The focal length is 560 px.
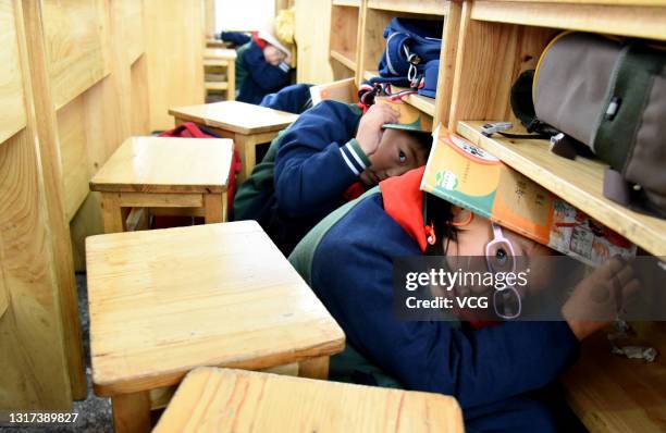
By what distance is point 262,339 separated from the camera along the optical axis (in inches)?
30.1

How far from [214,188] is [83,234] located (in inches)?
37.4

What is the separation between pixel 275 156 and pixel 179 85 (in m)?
1.97

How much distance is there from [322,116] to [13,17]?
2.90 feet

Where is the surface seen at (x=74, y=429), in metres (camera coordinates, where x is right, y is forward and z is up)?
(-0.65, 1.43, -0.54)

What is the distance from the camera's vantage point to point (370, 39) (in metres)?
1.92

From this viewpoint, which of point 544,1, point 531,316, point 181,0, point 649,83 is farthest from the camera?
point 181,0

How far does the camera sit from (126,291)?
863 millimetres

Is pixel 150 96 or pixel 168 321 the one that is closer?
pixel 168 321

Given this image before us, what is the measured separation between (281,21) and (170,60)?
840mm

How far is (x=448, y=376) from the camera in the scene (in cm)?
91

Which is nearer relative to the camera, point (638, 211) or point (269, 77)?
point (638, 211)

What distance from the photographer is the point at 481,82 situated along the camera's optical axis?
1062 mm

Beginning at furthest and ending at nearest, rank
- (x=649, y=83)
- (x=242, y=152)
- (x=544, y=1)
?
(x=242, y=152) → (x=544, y=1) → (x=649, y=83)

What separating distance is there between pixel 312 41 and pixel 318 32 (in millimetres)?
128

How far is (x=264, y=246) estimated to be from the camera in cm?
105

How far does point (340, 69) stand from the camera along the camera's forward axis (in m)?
2.69

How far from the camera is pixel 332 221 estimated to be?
1.05 m

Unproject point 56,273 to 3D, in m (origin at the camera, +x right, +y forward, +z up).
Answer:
(-0.67, 1.37, -0.14)

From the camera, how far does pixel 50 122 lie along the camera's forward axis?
1.29m

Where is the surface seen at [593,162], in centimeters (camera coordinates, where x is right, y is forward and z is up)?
(38, 83, 8)

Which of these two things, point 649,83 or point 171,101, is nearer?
point 649,83

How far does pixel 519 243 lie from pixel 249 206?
41.5 inches
